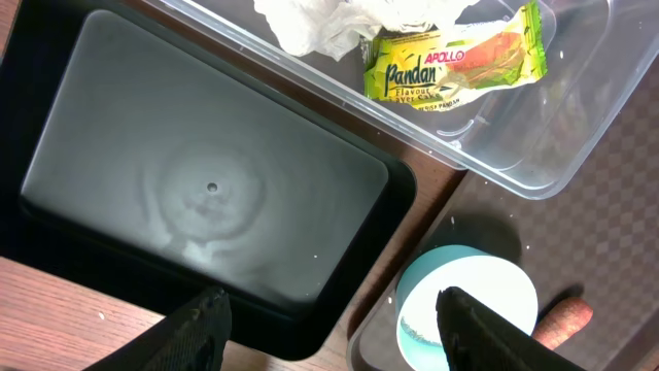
Query: What depth does the camera see the yellow-green wrapper at (453, 66) at?
1: 28 millimetres 2: 120 millimetres 3: 250 millimetres 4: 57 millimetres
Result: 3
Query: Tell me how far it is between the black tray at (207, 186) and the point at (511, 238).
1: 274 millimetres 2: 483 millimetres
Result: 1
Query: farther from camera: the point at (511, 238) or the point at (322, 95)?
1: the point at (511, 238) 2: the point at (322, 95)
Result: 1
